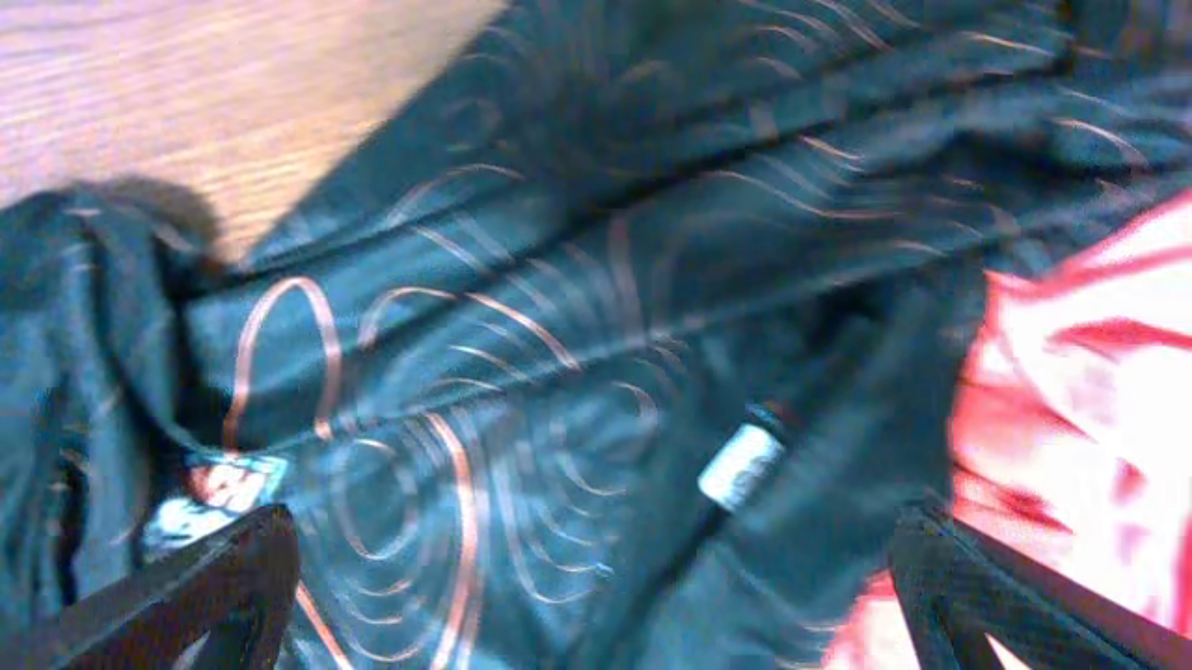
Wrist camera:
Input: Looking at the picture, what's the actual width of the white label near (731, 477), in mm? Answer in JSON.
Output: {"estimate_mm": 20}
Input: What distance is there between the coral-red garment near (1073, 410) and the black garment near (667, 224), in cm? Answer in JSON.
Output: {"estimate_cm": 19.1}
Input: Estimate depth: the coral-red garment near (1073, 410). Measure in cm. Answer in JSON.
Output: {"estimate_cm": 25.6}
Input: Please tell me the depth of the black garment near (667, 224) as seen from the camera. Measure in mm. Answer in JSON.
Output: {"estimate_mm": 270}
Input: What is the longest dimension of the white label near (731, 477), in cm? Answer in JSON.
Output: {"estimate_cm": 3.8}
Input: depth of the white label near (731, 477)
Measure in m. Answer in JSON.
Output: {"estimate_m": 0.261}
